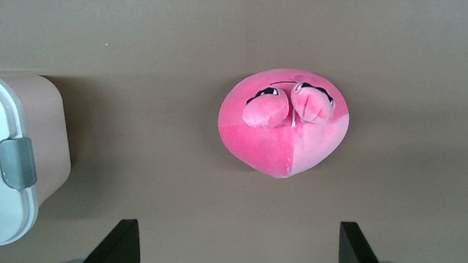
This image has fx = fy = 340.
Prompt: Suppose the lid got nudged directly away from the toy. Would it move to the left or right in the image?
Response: left

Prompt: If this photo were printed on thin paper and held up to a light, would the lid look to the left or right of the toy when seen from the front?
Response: left

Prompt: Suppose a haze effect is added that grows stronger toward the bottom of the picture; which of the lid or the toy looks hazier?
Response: the lid

